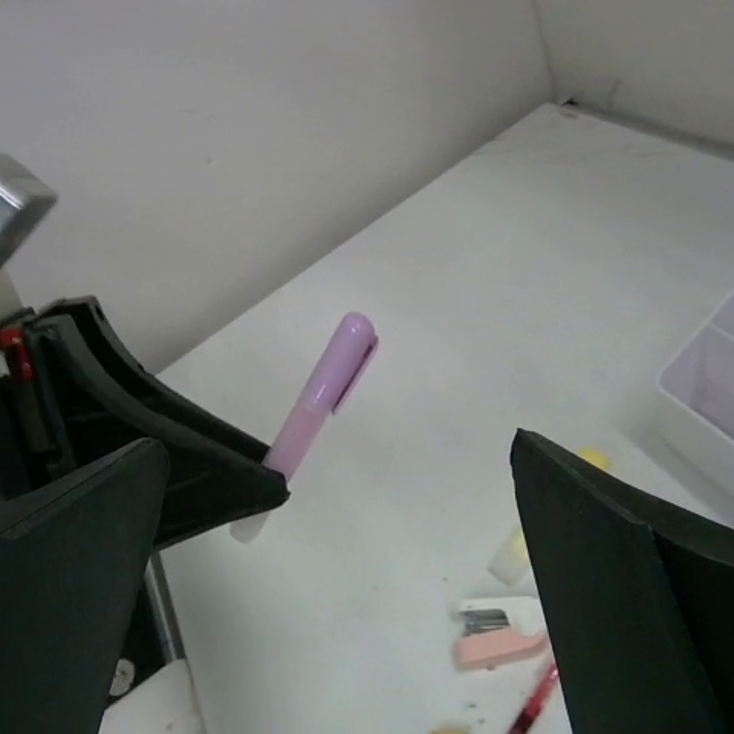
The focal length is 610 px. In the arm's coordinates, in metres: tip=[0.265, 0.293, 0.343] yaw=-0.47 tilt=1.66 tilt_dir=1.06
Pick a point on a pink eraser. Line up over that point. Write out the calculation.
Pink eraser: pixel (494, 649)
Going straight down, the gripper lands: below the picture
Gap right in the picture: about -0.021 m
Gap up in the picture: about 0.059 m
Picture right, in the arm's axes = (cos(yaw), sin(yaw)) = (cos(-0.47), sin(-0.47)) = (0.892, -0.453)
Picture up, in the arm's axes = (-sin(yaw), cos(yaw)) = (0.453, 0.892)
Move = gap right * picture right + gap up * picture up = -0.021 * (0.892, -0.453) + 0.059 * (0.453, 0.892) = (0.008, 0.062) m
Goal = tip + move = (0.265, 0.293) + (0.008, 0.062) = (0.273, 0.355) m
Length of the move = sqrt(0.008^2 + 0.062^2) = 0.063 m
Lined up before the move (within 0.02 m)? 0.063 >= 0.02, so no
